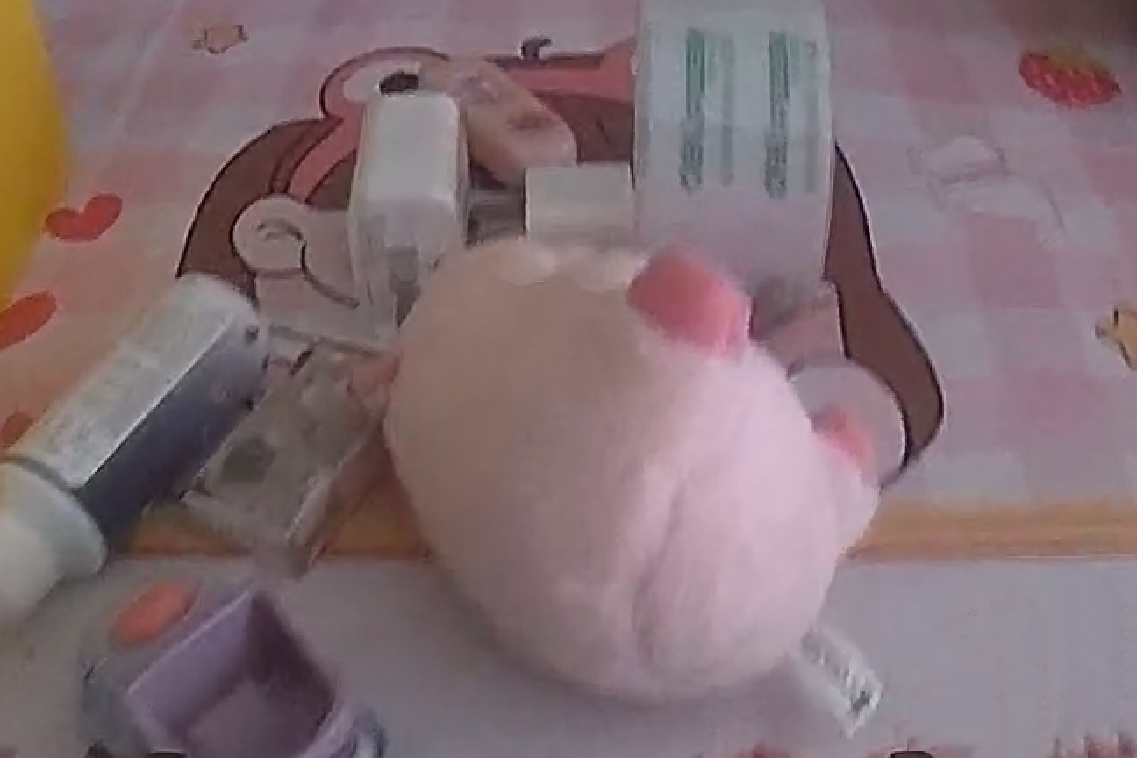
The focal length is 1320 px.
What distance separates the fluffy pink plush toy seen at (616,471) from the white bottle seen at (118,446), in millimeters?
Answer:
123 mm
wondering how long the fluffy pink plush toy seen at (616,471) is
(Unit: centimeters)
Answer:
10.3 cm
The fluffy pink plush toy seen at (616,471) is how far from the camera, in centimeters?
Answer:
21.5 cm
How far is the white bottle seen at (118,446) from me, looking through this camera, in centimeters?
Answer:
27.9 cm
